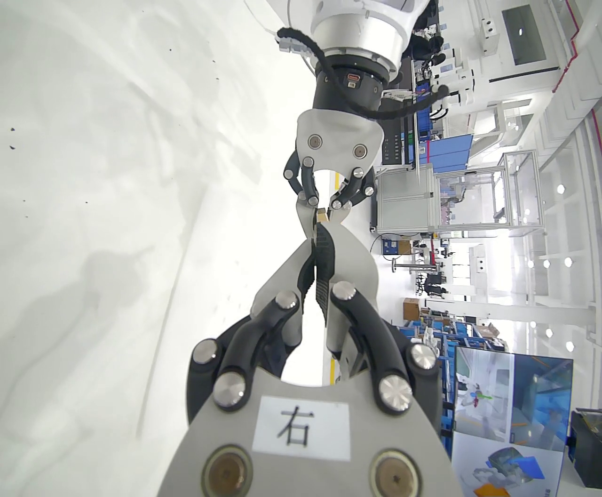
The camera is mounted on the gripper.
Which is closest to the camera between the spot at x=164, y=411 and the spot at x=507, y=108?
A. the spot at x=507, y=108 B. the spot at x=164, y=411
B. the spot at x=164, y=411
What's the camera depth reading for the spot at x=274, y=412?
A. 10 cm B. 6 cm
B. 6 cm
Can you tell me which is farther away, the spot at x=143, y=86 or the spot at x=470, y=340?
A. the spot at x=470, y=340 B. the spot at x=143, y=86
A. the spot at x=470, y=340
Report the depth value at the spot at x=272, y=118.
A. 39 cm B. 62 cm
A. 39 cm
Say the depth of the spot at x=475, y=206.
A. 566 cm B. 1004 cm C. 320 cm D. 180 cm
C. 320 cm
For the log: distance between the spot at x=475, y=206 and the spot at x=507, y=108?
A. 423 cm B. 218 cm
A. 423 cm
